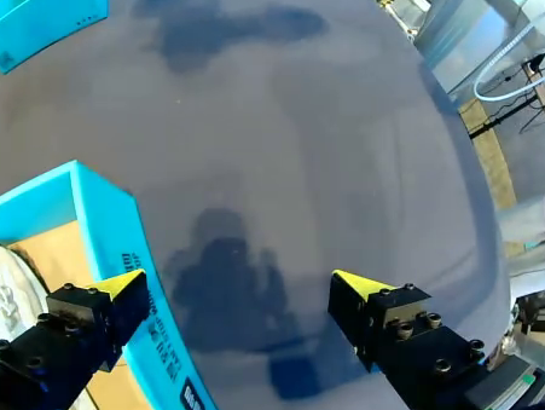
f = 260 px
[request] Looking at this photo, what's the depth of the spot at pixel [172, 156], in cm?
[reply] Depth: 32 cm.
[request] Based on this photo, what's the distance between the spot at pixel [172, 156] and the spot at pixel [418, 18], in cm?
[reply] roughly 182 cm
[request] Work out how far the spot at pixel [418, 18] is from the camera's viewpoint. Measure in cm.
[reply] About 115 cm from the camera.
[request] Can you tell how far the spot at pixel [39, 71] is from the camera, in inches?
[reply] The spot at pixel [39, 71] sits about 12 in away.
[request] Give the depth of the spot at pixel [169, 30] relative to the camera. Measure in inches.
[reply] Looks like 14 in.
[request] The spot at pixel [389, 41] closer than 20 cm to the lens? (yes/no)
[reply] no
